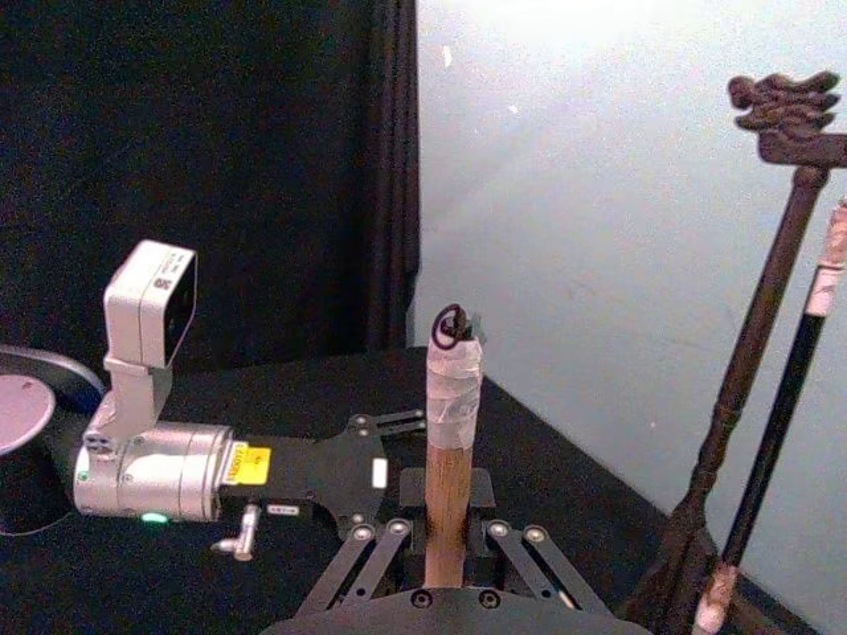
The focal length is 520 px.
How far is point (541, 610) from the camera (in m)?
0.093
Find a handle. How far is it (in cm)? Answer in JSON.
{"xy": [449, 463], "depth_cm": 13.2}
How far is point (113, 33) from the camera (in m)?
0.680
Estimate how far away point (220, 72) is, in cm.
75.0
